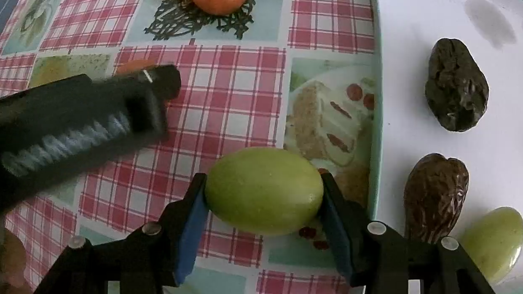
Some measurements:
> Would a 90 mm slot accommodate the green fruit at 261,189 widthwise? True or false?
true
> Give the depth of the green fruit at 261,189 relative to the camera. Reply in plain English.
The green fruit at 261,189 sits 92 mm from the camera.
